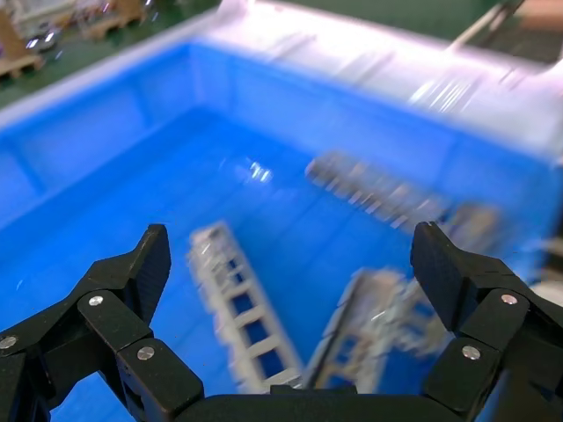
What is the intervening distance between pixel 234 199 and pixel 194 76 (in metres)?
0.17

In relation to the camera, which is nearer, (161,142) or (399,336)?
(399,336)

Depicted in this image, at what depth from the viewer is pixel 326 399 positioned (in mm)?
73

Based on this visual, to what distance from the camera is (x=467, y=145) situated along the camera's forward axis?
0.938ft

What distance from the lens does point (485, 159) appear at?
11.17 inches

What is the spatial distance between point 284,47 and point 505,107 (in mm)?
306

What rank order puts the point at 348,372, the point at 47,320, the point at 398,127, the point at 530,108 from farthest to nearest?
the point at 530,108 → the point at 398,127 → the point at 348,372 → the point at 47,320

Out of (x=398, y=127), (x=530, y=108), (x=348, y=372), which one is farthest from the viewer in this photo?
(x=530, y=108)

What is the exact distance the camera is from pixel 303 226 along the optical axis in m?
0.33

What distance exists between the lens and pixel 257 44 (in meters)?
0.58

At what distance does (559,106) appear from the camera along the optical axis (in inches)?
17.00

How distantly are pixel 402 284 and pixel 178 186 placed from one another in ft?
0.74

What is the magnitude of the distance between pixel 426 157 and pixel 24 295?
33.8cm

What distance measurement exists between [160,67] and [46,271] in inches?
9.14

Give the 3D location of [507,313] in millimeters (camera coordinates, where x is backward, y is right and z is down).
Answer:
(-101, 59, 27)

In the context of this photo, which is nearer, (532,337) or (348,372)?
(532,337)

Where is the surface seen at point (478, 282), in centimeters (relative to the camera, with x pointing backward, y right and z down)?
(-11.7, 5.9, 2.2)

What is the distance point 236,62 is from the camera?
384 mm

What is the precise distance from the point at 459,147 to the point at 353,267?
121 mm

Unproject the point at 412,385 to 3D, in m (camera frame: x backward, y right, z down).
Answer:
(-0.242, 0.082, 0.110)

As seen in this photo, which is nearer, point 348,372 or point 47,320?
point 47,320

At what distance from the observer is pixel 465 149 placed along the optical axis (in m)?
0.29

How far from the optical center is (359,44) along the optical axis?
1.852 feet
